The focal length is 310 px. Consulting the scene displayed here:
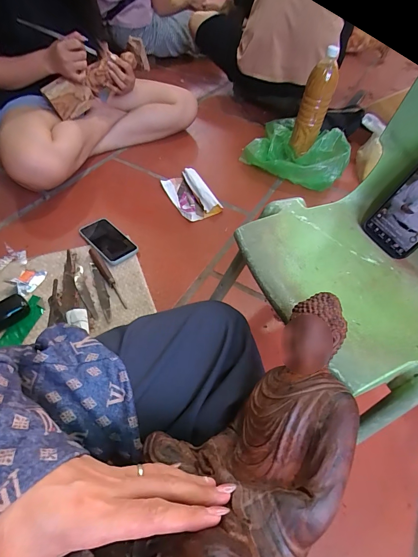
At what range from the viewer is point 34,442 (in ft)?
0.698

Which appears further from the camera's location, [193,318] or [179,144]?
[179,144]

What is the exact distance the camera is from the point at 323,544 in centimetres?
43.0

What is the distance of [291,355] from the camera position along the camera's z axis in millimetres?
313

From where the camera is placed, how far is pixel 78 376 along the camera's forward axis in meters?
0.314

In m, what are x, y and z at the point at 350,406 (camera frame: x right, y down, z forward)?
(0.116, 0.105, 0.257)

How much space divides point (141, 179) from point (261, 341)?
1.950ft

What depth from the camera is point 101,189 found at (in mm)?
869

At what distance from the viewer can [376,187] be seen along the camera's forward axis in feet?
1.592

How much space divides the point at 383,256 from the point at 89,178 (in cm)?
77.7

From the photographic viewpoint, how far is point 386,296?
1.315ft

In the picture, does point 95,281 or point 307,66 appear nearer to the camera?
point 95,281

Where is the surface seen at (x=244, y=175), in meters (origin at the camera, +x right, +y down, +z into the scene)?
(0.115, -0.329, 1.002)

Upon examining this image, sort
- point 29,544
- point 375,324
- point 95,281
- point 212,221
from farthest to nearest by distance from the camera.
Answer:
point 212,221
point 95,281
point 375,324
point 29,544

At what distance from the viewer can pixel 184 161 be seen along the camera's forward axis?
1042 mm

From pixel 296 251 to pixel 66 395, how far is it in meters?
0.325

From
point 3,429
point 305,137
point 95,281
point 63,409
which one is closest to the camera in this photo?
point 3,429

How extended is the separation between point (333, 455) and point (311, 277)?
0.217 metres

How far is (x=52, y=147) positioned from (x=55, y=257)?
0.866 ft

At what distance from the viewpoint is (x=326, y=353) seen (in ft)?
0.971

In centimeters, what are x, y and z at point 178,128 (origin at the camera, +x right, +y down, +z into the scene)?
(-10.3, -51.3, 106.6)

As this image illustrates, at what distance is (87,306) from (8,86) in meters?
0.668
